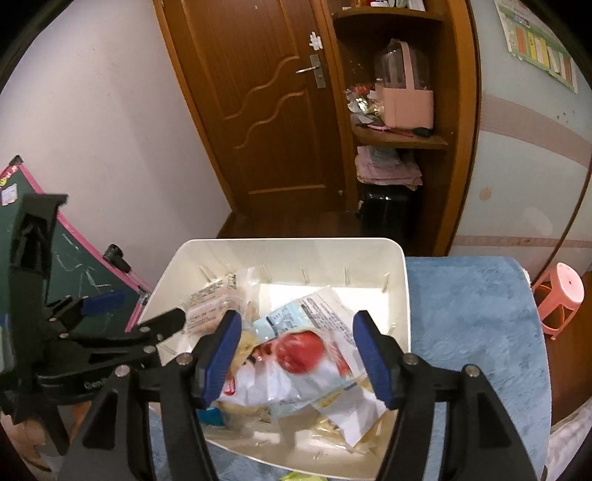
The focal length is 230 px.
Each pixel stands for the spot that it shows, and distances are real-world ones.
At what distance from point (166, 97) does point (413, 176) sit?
1.33 meters

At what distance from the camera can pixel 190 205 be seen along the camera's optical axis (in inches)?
47.52

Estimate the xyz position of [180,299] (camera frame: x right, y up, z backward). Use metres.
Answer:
(-0.179, -0.069, -0.312)

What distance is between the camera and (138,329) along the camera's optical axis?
0.11 meters

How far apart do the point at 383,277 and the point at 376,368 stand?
216 millimetres

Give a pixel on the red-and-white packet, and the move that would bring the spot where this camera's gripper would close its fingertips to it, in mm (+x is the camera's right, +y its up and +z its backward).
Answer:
(296, 355), offset (-1, -28, -5)

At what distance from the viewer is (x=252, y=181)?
57.19 inches

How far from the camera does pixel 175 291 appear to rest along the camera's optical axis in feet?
0.99

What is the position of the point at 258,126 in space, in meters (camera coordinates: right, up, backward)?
(-0.218, 0.743, -1.144)

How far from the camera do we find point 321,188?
54.76 inches

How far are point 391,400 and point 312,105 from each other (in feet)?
4.14

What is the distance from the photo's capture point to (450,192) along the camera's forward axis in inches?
22.19

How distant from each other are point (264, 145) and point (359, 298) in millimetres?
1214

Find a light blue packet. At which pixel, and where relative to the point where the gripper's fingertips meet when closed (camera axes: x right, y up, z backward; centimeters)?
[296, 315], offset (-0.1, -3.3, -12.8)

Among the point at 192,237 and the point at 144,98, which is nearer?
the point at 144,98

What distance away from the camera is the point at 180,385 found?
0.199ft

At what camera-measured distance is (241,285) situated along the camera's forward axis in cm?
29.9

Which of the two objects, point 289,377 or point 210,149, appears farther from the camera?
point 210,149

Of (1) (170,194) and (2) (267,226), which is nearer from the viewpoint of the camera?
(1) (170,194)

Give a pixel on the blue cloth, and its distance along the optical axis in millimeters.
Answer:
[474,318], 227 millimeters
